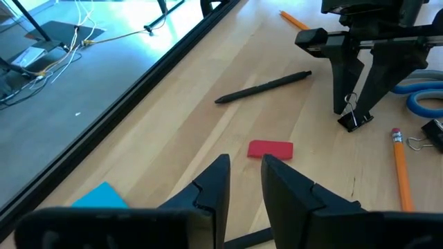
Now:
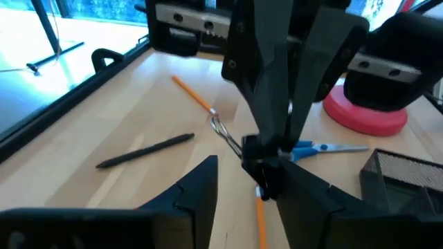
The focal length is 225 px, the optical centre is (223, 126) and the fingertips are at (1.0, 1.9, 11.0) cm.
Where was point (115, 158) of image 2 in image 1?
[232, 94]
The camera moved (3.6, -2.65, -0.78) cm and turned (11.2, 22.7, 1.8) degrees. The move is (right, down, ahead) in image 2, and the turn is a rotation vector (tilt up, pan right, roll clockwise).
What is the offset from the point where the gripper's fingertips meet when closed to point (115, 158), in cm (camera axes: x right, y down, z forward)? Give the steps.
In image 1: (232, 94)
Lens distortion: small
With the camera's turn undone = (232, 94) rotated by (-11.2, -22.7, -1.8) degrees = (139, 139)
Shift in x = 139 - 115 = 24 px
Pixels from centre = 139 - 223 = -84 px
Depth = (focal length * move right - pixels from centre * move ahead) / shift = (225 * 3.6 - (-84) * (-0.78)) / 24 = (810 - 65.52) / 24 = 744.48 / 24 = 31.0 cm
Right of the camera = (x - centre x) * depth / focal length = (115 - 223) * 31.0 / 225 = -14.9 cm
Down from the camera = (y - centre y) * depth / focal length = (158 - 126) * 31.0 / 225 = 4.4 cm
Offset = (right, down, depth) - fingertips = (-14.9, 4.4, 31.0) - (1.0, 1.9, 11.0) = (-15.9, 2.5, 20.0) cm
Between the fingers? no
